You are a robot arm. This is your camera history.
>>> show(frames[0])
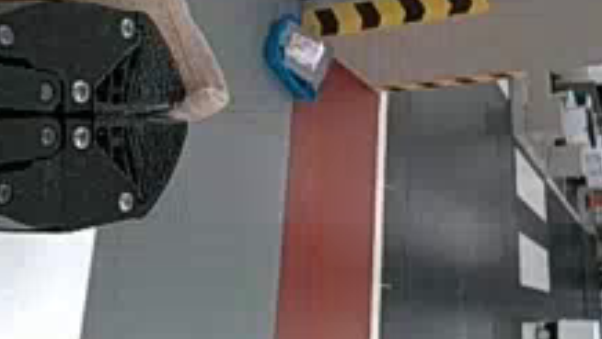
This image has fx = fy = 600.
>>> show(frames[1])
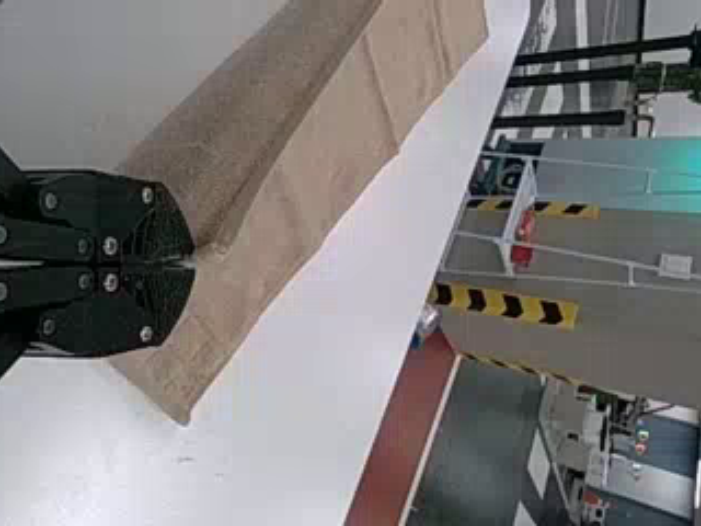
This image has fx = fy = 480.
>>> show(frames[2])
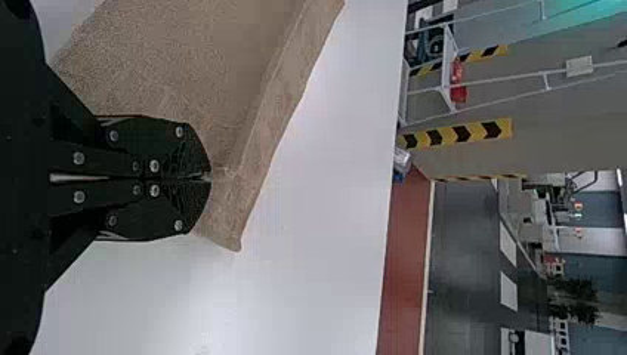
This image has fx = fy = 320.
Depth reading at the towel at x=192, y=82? 0.28 metres.
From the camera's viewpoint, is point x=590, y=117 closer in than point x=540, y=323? Yes.
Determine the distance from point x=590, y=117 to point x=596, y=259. 12.97 metres.
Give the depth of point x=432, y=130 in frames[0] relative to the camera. 3.99 metres.
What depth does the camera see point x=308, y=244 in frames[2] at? 0.40 metres.
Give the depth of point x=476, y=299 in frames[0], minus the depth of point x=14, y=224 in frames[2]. 4.54 metres.
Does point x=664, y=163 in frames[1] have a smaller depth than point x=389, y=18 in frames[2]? No.
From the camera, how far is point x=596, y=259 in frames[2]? 11.24 metres.
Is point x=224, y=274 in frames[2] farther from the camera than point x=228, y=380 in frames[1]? No.
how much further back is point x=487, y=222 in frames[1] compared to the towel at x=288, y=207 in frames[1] 2.30 metres.
